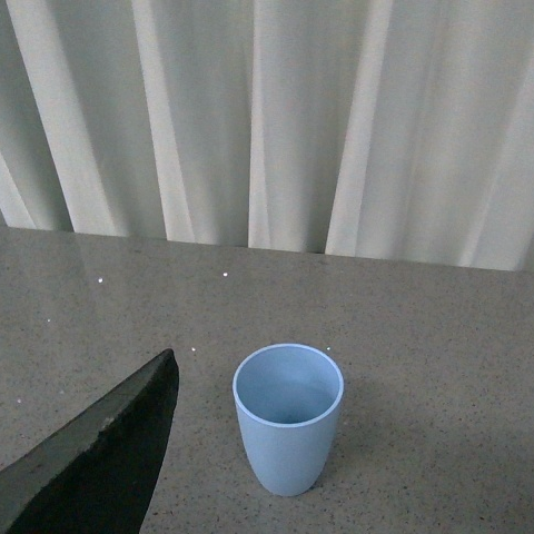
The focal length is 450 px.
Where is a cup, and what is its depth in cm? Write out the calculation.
Pixel: (287, 386)
Opposite edges: (288, 344), (288, 495)
Apparent span = 495 − 344 = 151 px
Physical span ≈ 11.7 cm
Depth = focal length × physical span ÷ apparent span = 450 × 11.7 ÷ 151 = 34.9 cm
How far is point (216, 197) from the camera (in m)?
0.666
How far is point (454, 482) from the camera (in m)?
0.366
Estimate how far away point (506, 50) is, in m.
0.504
